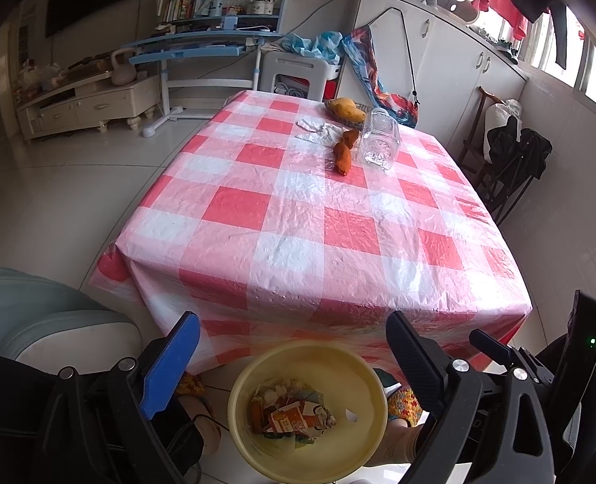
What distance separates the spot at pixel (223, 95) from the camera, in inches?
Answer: 51.9 inches
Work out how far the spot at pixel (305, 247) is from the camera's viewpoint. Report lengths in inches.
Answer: 8.1 inches
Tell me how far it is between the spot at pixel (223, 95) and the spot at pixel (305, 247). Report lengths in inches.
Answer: 60.7 inches
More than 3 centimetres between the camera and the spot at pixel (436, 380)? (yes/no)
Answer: Yes
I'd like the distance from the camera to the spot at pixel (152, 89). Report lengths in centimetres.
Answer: 108.6 centimetres
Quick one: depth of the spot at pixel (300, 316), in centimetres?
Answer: 19.7 centimetres
